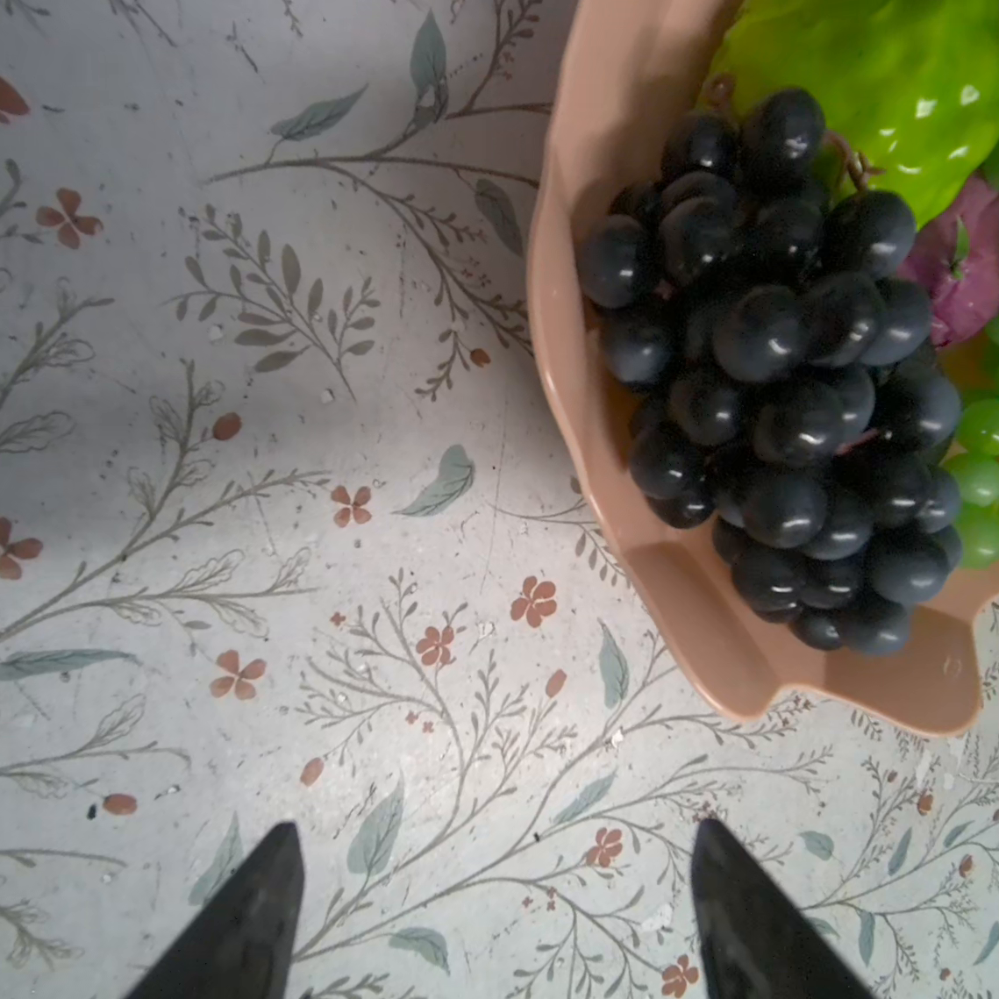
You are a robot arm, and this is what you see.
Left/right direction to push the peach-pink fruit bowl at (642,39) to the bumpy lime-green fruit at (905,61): right.
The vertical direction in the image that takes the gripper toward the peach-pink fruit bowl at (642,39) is up.
